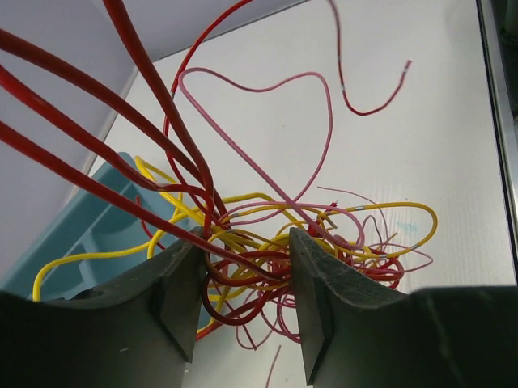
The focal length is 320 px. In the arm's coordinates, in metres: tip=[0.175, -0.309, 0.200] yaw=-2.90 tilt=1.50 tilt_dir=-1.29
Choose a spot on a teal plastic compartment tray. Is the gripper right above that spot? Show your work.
Teal plastic compartment tray: at (91, 225)
Going straight down, the gripper lands at: (358, 318)
Offset right in the picture ≈ -0.349 m
Offset up in the picture ≈ 0.159 m
Picture right, in the arm's axes = (cos(yaw), sin(yaw)) = (cos(-2.90), sin(-2.90)) = (-0.971, -0.239)
Picture up, in the arm's axes = (-sin(yaw), cos(yaw)) = (0.239, -0.971)
Move = offset right × picture right + offset up × picture up = -0.349 × (-0.971, -0.239) + 0.159 × (0.239, -0.971) = (0.377, -0.071) m
Target = tip + move = (0.175, -0.309) + (0.377, -0.071) = (0.552, -0.380) m
Distance to move = √(0.377² + (-0.071)²) = 0.384 m
Lined up (within 0.02 m)? 0.384 ≥ 0.02, so no
